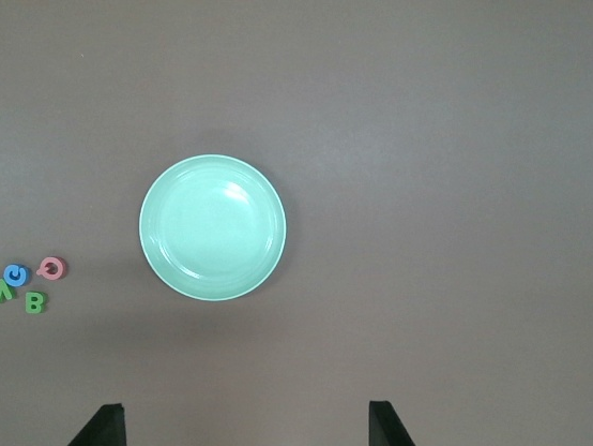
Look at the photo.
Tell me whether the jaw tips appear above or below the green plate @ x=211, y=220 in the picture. The jaw tips appear below the green plate @ x=211, y=220 in the picture.
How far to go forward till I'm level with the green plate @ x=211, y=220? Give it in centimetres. About 42.9 centimetres.
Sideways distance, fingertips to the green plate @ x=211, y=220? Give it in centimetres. 7.3 centimetres to the left, more or less.
